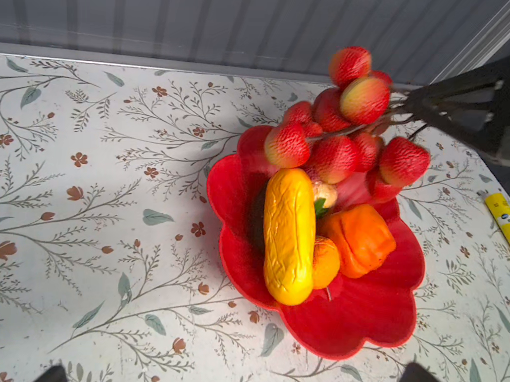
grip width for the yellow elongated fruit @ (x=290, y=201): 0.046m
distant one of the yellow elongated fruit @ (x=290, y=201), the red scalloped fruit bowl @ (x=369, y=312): The red scalloped fruit bowl
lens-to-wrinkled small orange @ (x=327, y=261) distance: 0.328m
